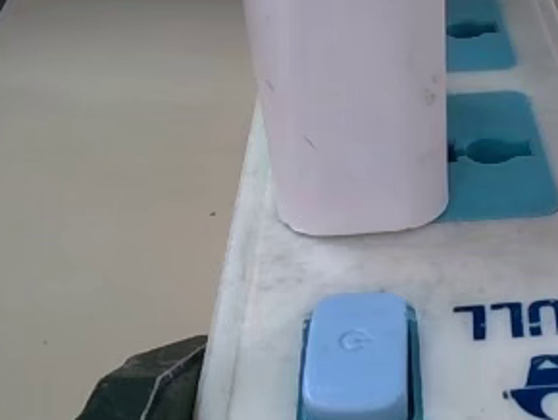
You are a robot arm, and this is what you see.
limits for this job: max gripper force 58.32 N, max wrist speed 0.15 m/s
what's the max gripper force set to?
58.32 N

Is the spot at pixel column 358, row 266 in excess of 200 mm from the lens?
No

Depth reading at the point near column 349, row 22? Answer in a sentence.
From where the picture was taken, the point near column 349, row 22 is about 82 mm away.

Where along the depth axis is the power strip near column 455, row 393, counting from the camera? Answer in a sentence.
The camera's distance to the power strip near column 455, row 393 comes out to 76 mm.

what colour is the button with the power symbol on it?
it's light blue.

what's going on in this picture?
it's a close-up of a white strip with blue socket-like panels and a rocker button, with a pale rounded block sitting on top of it.

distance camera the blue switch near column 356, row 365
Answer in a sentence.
The image puts the blue switch near column 356, row 365 at a depth of 76 mm.

